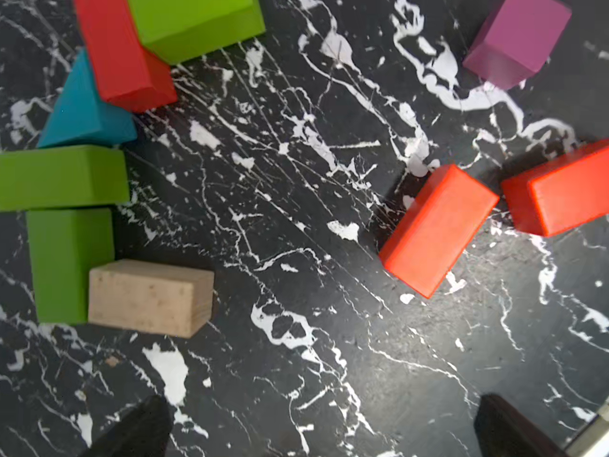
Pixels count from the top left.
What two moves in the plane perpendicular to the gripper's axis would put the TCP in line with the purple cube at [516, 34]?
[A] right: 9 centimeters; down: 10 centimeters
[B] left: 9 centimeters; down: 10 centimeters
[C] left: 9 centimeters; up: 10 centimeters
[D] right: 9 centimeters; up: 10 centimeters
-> [D] right: 9 centimeters; up: 10 centimeters
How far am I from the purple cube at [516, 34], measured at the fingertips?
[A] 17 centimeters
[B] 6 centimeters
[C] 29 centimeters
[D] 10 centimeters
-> [A] 17 centimeters
